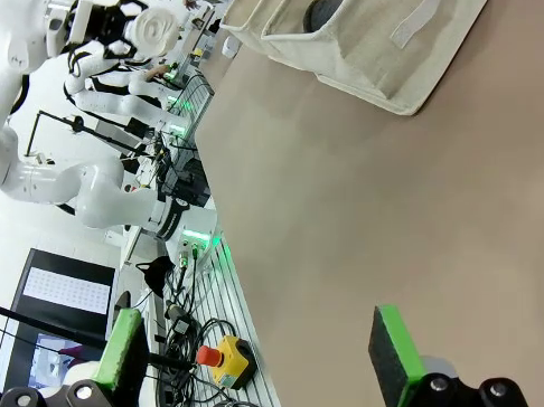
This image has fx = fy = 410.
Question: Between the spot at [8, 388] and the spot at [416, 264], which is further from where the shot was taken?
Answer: The spot at [8, 388].

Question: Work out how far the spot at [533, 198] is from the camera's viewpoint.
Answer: 252 mm.

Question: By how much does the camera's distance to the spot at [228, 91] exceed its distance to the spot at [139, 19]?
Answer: 465 mm.

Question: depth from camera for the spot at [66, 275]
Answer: 1304 mm.

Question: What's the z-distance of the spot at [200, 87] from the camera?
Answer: 2366 mm.

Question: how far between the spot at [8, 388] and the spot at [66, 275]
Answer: 497 mm.

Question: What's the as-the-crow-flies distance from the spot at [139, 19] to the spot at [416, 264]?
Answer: 583 mm.

